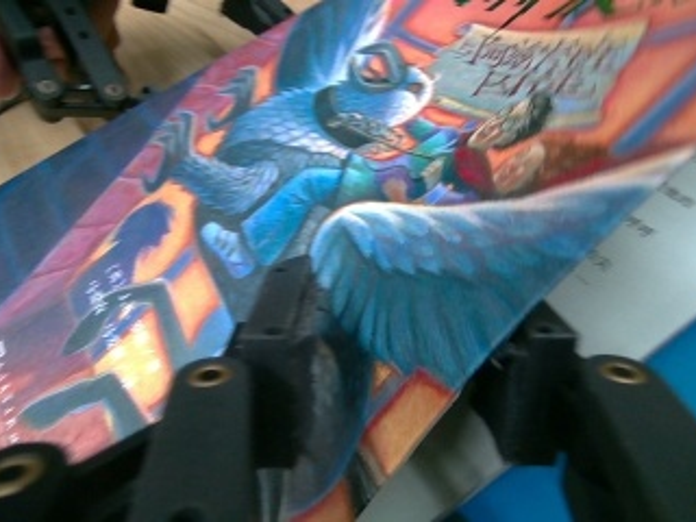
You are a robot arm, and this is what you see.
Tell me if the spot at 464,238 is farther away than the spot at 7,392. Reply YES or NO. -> NO
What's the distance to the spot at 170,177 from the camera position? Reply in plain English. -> About 14.9 cm from the camera.
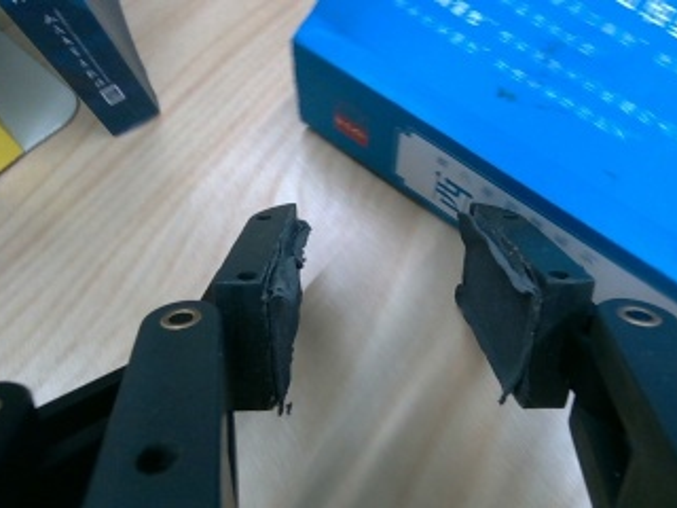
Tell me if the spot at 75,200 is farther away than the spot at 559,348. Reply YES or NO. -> YES
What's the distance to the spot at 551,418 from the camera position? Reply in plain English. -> About 9.5 cm from the camera.
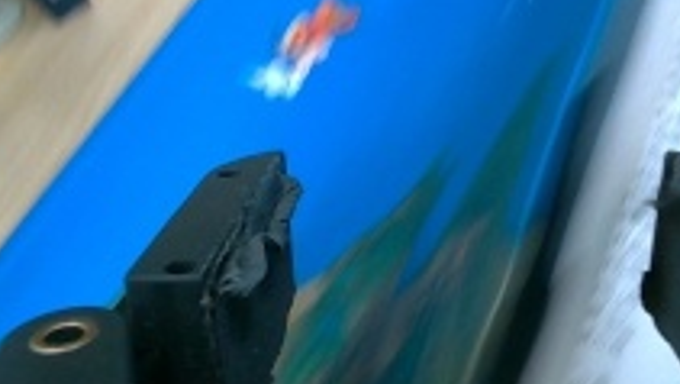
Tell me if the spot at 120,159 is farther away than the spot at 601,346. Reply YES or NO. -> YES
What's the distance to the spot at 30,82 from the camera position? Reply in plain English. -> About 26.3 cm from the camera.
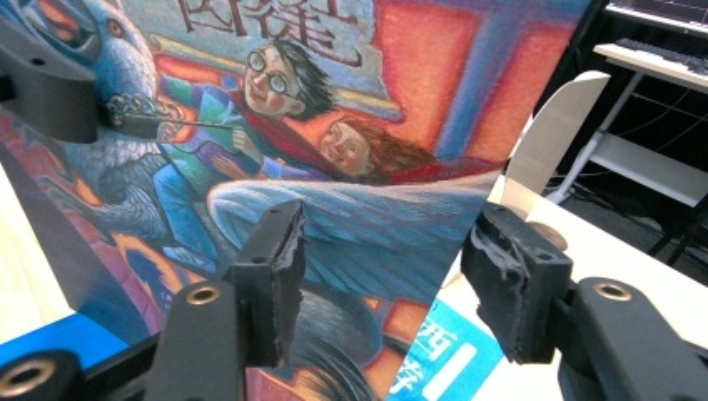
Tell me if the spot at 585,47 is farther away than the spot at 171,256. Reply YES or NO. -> YES
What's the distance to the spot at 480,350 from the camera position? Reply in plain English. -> About 21.0 cm from the camera.
